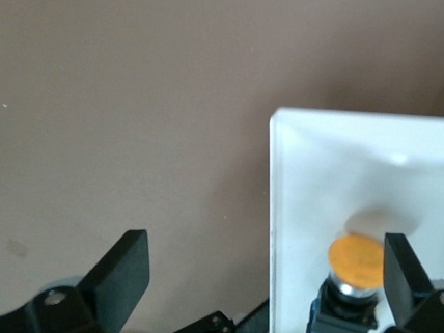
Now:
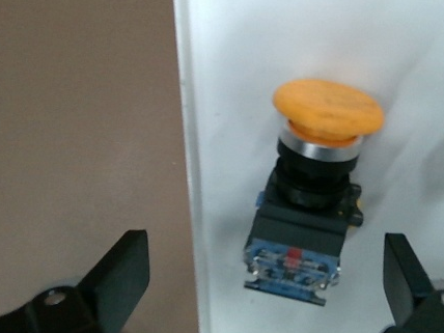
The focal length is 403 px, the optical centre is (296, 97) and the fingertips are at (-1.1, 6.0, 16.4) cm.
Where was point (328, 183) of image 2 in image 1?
[356, 306]
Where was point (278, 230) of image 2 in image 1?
[327, 329]
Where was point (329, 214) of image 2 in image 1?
[357, 321]
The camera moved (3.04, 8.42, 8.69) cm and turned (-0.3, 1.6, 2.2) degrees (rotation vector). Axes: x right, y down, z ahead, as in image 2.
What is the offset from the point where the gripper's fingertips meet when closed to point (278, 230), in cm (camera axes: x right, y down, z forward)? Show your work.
In image 1: (327, 329)
Lens distortion: small
Without the rotation = (327, 329) rotated by (0.3, -1.6, -2.2) degrees = (324, 325)
Shift in y = 325 - 230 = 95 px
Pixels from centre = 325 - 97 = 228 px
Depth = (focal length · move down - pixels from centre · move ahead) / shift = (403 · 8.42 - 228 · 8.69) / 95 = (3393.26 - 1981.32) / 95 = 1411.94 / 95 = 14.9 cm
Right of the camera = (x - centre x) · depth / focal length = (278 - 296) · 14.9 / 403 = -0.7 cm
Down from the camera = (y - centre y) · depth / focal length = (230 - 97) · 14.9 / 403 = 4.9 cm
From the fingertips = (right, down, depth) - fingertips = (-0.7, 4.9, 14.9) - (-1.1, 6.0, 16.4) = (0.4, -1.1, -1.5) cm
Between the fingers? maybe
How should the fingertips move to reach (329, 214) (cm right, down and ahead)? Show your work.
In image 1: (357, 321)
Lens distortion: small
Without the rotation = (357, 321) rotated by (0.3, -1.6, -2.2) degrees = (354, 315)
Shift in y = 315 - 214 = 101 px
Pixels from centre = 315 - 97 = 218 px
Depth = (focal length · move down - pixels from centre · move ahead) / shift = (403 · 8.42 - 218 · 8.69) / 101 = (3393.26 - 1894.42) / 101 = 1498.84 / 101 = 14.8 cm
Right of the camera = (x - centre x) · depth / focal length = (329 - 296) · 14.8 / 403 = 1.2 cm
Down from the camera = (y - centre y) · depth / focal length = (214 - 97) · 14.8 / 403 = 4.3 cm
From the fingertips = (right, down, depth) - fingertips = (1.2, 4.3, 14.8) - (-1.1, 6.0, 16.4) = (2.3, -1.7, -1.6) cm
Between the fingers? maybe
